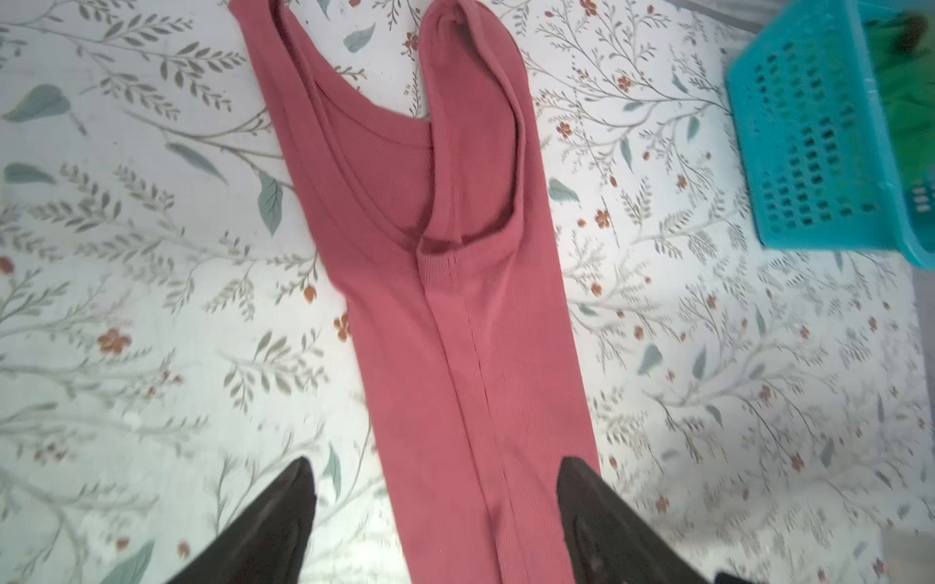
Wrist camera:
Between the ribbed pink cloth seen at 423,199 and the turquoise basket seen at 829,193, my fingertips are closest to the ribbed pink cloth.
